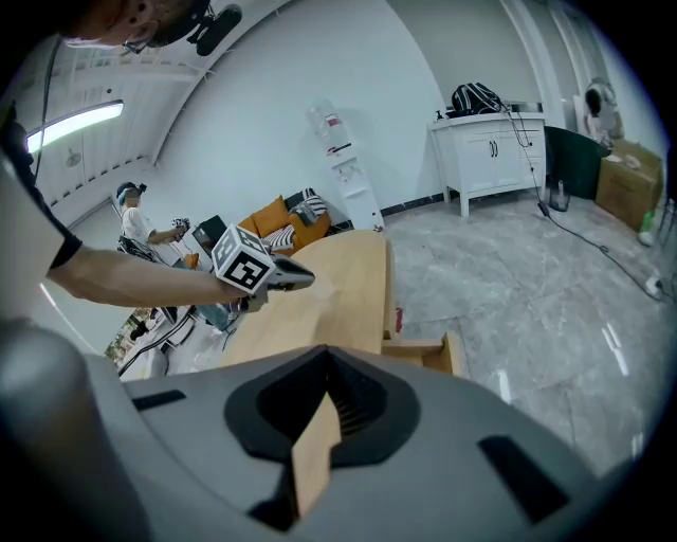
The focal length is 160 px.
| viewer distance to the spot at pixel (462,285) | 2 feet |
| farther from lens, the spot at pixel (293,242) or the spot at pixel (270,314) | The spot at pixel (293,242) |
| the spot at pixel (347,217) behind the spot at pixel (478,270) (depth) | 4 feet |
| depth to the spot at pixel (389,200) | 5 feet |
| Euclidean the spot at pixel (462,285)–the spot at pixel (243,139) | 8 feet |
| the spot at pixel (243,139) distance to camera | 5 feet |
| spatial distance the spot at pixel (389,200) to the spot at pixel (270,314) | 5 feet |
